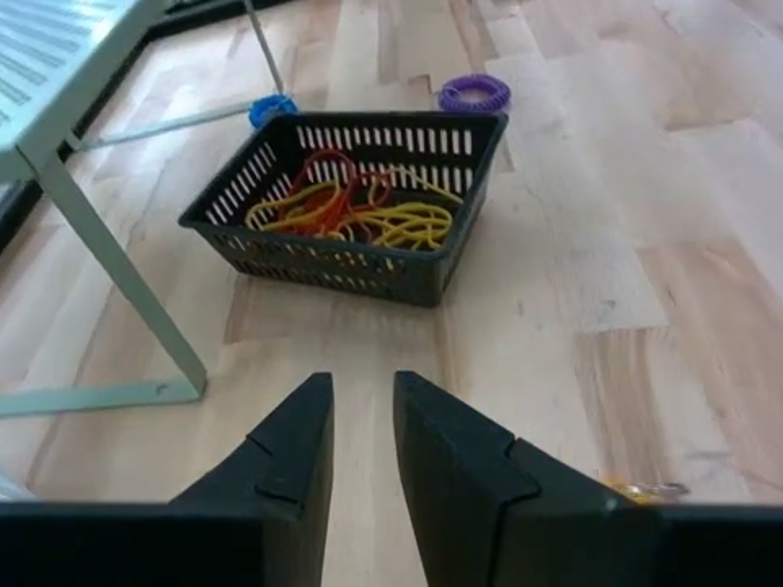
Is the purple coil @ (480,82) less than 200 mm away from the gripper tips or not?
A: Yes
B: No
Answer: B
how do i move the hand so it points straight at the black basket @ (436,144), left/right and up/down
A: 58 mm to the right, then 35 mm up
B: 58 mm to the left, then 35 mm up
C: 58 mm to the left, then 35 mm down
D: 58 mm to the right, then 35 mm down
Answer: A
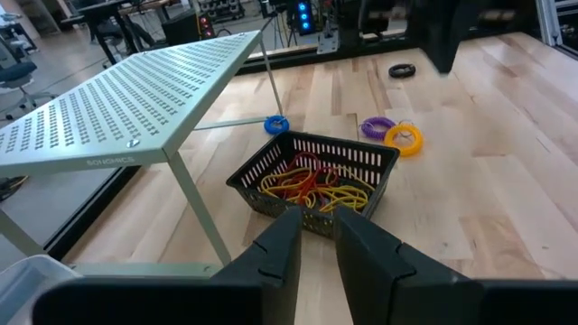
Is the purple coil @ (380,121) less than 530 mm away from the gripper tips or not?
A: No
B: Yes
Answer: B
